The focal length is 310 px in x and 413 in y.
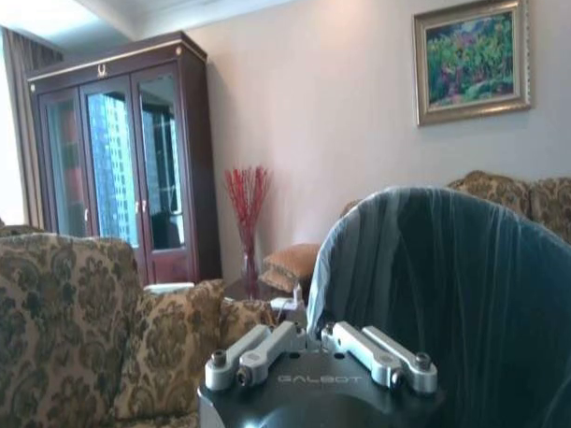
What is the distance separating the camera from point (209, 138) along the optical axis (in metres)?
2.819

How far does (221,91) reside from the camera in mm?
2826

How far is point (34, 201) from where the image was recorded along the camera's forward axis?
281.6 cm

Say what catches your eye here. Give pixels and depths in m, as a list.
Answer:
- bin [440,280]: 0.242 m

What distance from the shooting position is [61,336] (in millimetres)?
1073

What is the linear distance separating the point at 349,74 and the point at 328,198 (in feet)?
2.628

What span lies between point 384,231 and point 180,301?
1201 mm

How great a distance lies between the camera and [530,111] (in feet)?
7.280

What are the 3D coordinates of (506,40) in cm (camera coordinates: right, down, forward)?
(166.0, -97.8, 222.6)

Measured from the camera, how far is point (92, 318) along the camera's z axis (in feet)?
3.941

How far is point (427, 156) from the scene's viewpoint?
2406 mm

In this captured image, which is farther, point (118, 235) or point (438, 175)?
point (118, 235)

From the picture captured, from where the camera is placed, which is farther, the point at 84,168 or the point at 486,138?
the point at 84,168

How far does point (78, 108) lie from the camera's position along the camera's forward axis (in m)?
2.709

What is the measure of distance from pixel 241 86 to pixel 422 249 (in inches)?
107.68

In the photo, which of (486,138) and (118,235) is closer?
(486,138)

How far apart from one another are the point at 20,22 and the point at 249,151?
85.31 inches

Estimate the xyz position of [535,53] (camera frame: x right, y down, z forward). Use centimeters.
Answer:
(186.1, -89.5, 220.0)
